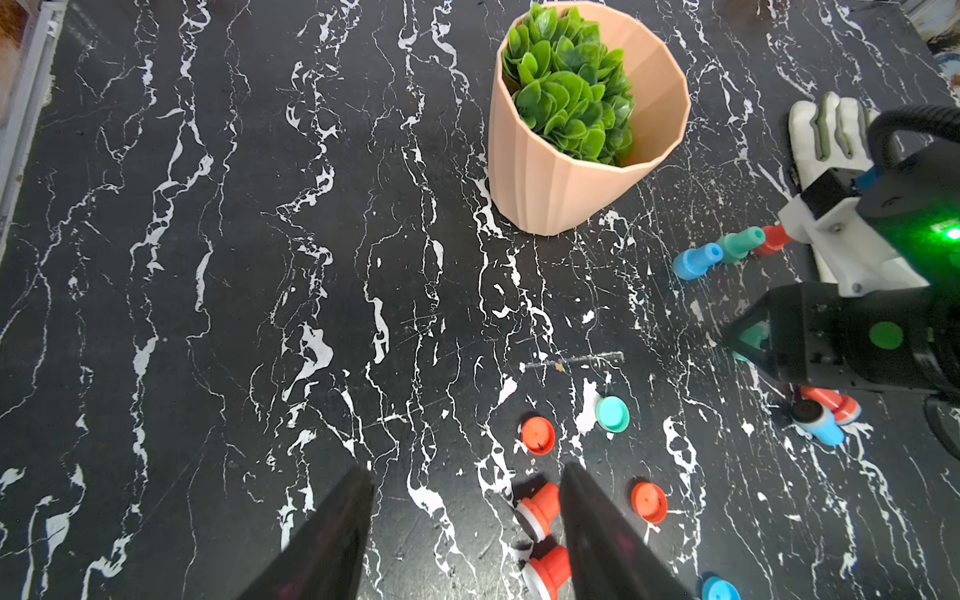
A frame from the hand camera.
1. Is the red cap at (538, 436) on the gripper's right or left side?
right
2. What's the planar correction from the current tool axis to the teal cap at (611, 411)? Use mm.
118 millimetres right, 120 millimetres down
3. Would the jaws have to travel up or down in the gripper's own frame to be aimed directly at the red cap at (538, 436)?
down
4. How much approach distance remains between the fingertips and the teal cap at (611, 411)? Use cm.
14.5 centimetres
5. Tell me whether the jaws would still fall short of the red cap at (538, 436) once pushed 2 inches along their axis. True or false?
true
